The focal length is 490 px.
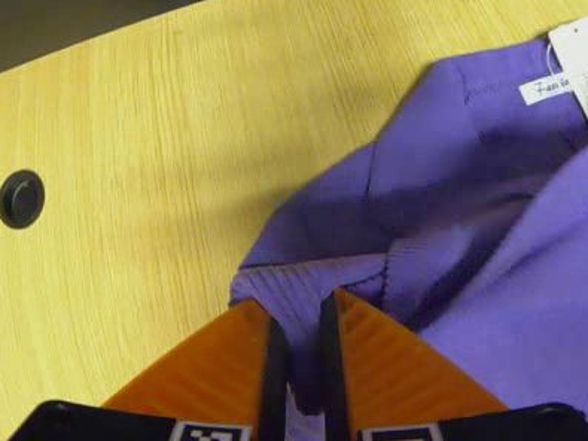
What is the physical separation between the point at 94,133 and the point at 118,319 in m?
0.172

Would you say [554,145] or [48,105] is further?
[48,105]

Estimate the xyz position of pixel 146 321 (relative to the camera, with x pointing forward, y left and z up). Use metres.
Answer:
(0.316, 0.100, -0.083)

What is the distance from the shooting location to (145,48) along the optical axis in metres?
0.372

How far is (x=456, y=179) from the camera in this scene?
10.93 inches

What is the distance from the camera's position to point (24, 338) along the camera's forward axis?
33.8 centimetres

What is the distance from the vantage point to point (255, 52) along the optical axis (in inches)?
13.60

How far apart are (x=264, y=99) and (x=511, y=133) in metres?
0.177

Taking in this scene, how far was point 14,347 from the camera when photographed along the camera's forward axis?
0.339 metres

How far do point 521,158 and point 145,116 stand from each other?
0.280 meters

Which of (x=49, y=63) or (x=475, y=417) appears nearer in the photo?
(x=475, y=417)

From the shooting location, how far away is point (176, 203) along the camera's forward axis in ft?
1.100

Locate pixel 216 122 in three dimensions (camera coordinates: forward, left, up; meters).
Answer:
(0.340, 0.058, 0.080)

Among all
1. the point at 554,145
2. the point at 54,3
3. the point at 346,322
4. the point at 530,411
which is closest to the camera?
the point at 530,411

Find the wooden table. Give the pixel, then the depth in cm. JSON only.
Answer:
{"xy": [130, 155], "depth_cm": 35.3}

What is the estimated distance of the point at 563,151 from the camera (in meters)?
0.267

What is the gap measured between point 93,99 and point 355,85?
0.738ft

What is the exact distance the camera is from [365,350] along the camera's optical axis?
117 mm
